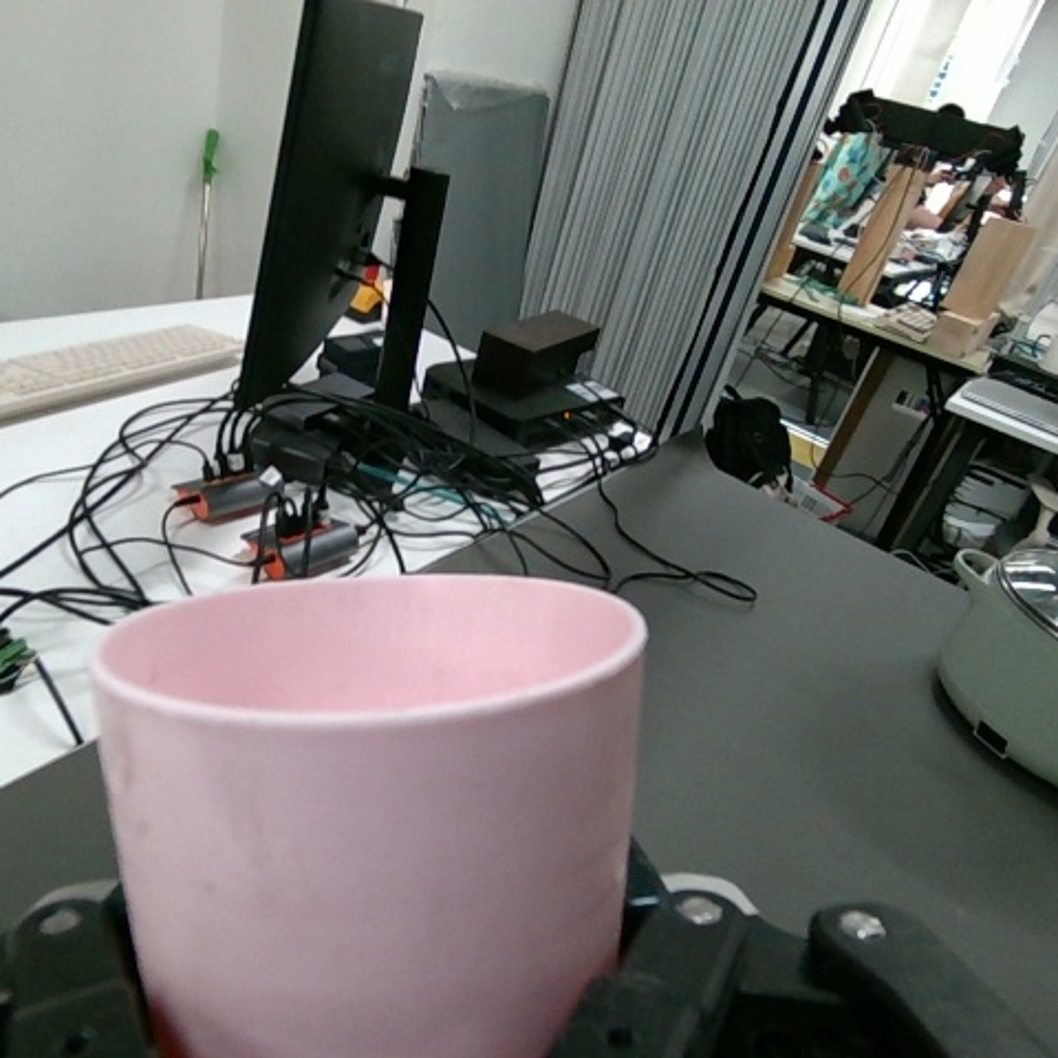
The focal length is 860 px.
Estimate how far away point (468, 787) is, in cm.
8.6
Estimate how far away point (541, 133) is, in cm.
240.7
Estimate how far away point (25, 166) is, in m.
2.076
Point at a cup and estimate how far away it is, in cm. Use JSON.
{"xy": [378, 836], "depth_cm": 8.5}
